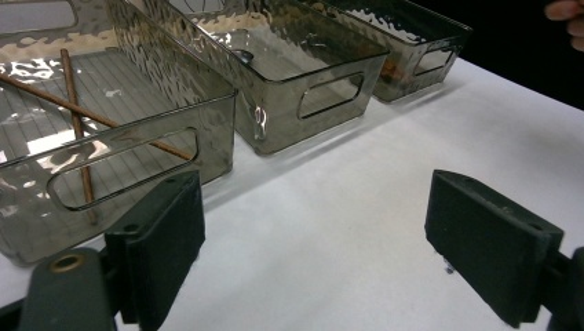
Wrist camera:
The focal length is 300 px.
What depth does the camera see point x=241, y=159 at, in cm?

Roughly 26.5 centimetres.

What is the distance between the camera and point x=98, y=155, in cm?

15.8 centimetres from the camera.

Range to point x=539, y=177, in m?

I'd say 0.315 metres.

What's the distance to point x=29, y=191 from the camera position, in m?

Roughly 0.145 metres from the viewpoint.

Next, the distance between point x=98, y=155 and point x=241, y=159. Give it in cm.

About 12.2 centimetres.

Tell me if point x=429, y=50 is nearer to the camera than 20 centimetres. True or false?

False

